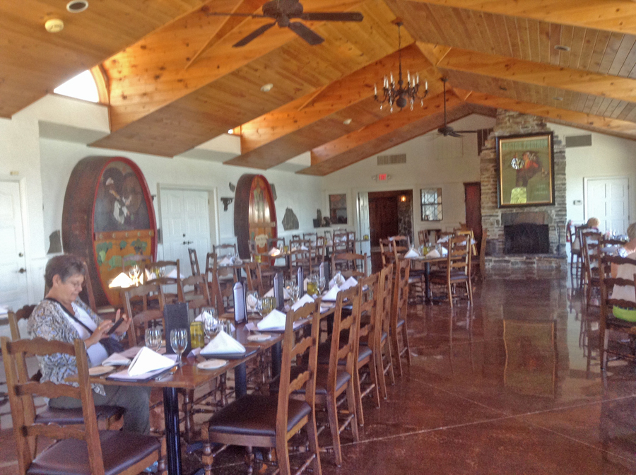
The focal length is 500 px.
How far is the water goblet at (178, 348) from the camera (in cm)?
247.5
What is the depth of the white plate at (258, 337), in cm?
287.9
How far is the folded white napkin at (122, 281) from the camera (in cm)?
605.5
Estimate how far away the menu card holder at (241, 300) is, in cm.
343.8
